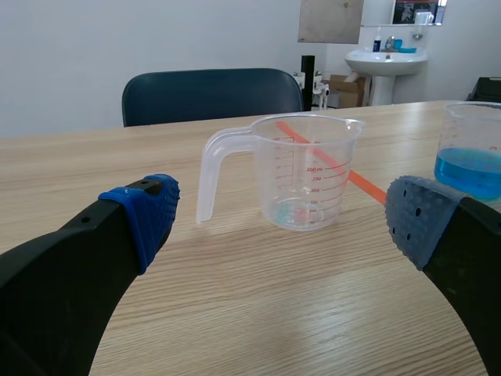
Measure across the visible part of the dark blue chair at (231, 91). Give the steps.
Physical size: about 43.0 cm
Endpoints: (121, 101), (299, 85)
Apparent size = sqrt((299 - 121)^2 + (101 - 85)^2) = 179 px
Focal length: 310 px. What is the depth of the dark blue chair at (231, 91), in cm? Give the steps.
Depth = focal length * physical size / apparent size = 310 * 43.0 / 179 = 74.5 cm
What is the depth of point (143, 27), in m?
1.311
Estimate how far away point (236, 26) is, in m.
1.557
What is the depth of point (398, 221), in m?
0.115
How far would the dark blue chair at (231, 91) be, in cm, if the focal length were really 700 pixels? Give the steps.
Depth = focal length * physical size / apparent size = 700 * 43.0 / 179 = 168.2 cm
